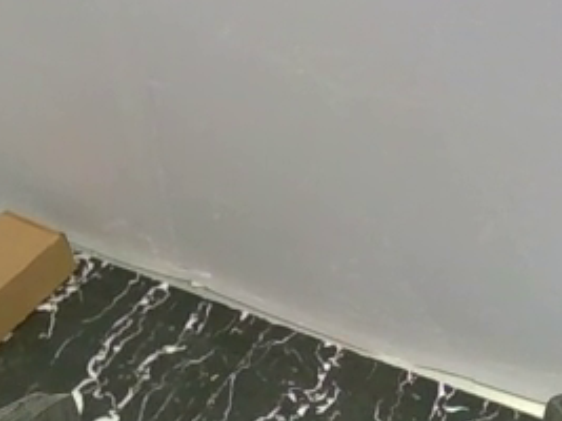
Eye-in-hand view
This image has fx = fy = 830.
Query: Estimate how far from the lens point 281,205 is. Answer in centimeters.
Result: In this image, the depth of point 281,205 is roughly 80.8 cm.
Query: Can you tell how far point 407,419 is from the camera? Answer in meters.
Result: In camera coordinates, point 407,419 has a depth of 0.757 m.
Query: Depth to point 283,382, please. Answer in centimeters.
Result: The camera is separated from point 283,382 by 80.9 cm.
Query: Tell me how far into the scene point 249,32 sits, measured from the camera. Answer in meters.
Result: The camera is separated from point 249,32 by 0.711 m.
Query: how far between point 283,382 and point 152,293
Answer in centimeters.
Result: Point 152,293 lies at a distance from point 283,382 of about 19.9 cm.
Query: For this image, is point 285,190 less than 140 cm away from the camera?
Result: yes
